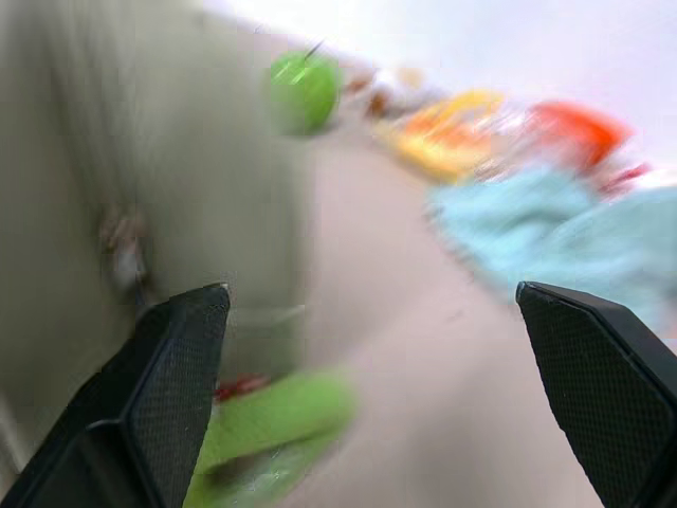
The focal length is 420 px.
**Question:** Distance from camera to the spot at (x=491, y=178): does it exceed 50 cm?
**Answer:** No.

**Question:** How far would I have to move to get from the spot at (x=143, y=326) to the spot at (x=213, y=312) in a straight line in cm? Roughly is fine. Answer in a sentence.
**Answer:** It comes to 2 cm.

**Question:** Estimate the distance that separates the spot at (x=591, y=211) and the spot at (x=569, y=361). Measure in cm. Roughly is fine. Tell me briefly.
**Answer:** Best guess: 27 cm.

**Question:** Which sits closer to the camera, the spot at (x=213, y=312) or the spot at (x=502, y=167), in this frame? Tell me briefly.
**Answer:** Going with the spot at (x=213, y=312).

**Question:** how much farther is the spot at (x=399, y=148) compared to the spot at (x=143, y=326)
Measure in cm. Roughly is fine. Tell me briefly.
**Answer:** Roughly 31 cm.

